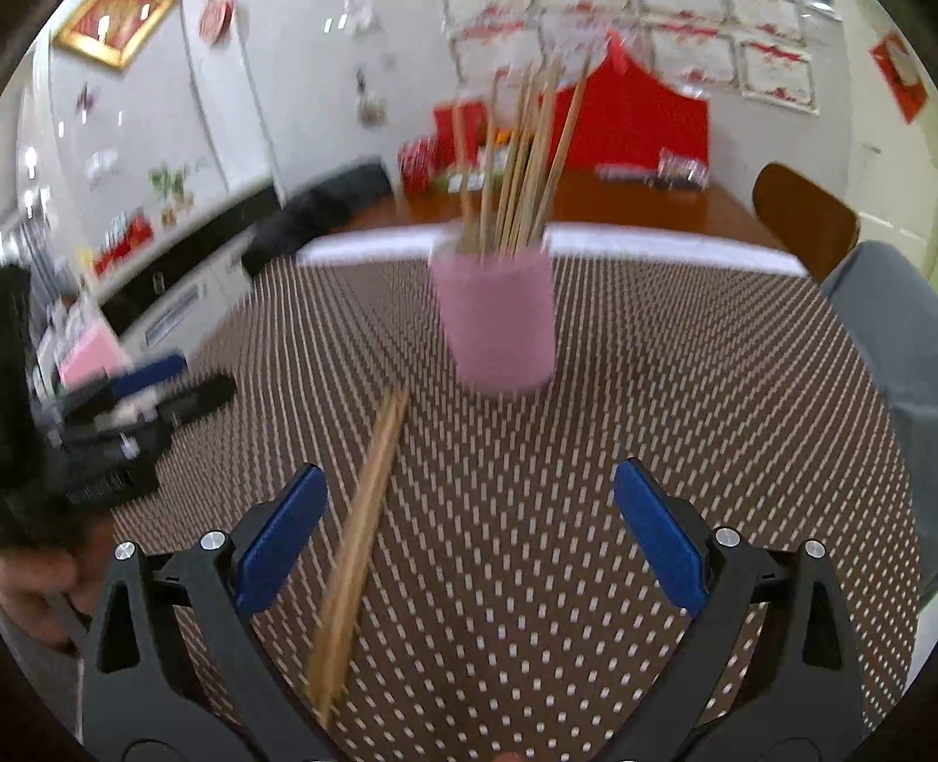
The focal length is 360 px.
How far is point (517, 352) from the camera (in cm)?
24.5
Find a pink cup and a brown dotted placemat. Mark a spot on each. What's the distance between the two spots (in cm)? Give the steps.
Pink cup: at (496, 302), depth: about 21.8 cm
Brown dotted placemat: at (516, 623), depth: about 15.0 cm
Offset in the image plane: about 17.1 cm
Depth offset = 21.8 - 15.0 = 6.8 cm
Total distance = sqrt(offset in the image plane^2 + depth offset^2) = sqrt(17.1^2 + 6.8^2) = 18.4 cm
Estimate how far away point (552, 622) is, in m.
0.146
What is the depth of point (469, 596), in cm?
16.5
